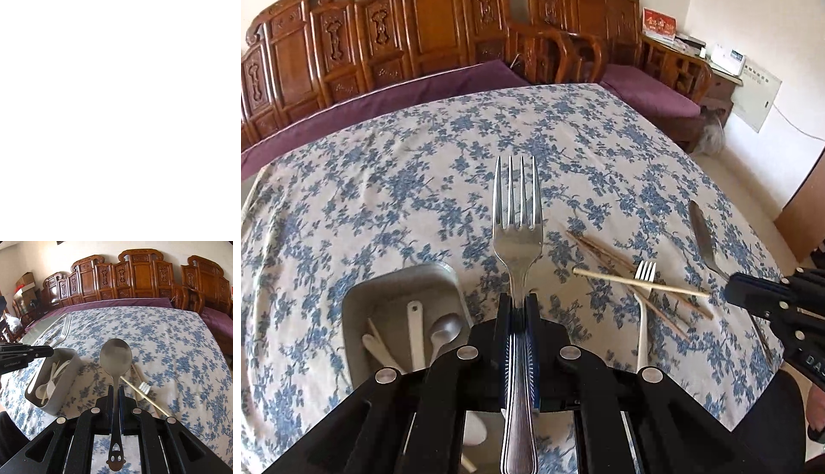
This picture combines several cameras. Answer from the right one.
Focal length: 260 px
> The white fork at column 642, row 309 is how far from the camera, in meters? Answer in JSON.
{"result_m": 0.274}
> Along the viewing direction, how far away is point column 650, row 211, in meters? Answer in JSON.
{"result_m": 0.374}
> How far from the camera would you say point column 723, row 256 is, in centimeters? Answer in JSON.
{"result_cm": 33.5}
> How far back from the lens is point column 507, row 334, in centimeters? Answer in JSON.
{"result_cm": 8.8}
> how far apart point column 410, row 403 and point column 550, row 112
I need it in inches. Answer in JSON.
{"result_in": 22.5}
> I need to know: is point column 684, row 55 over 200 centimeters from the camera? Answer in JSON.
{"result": false}
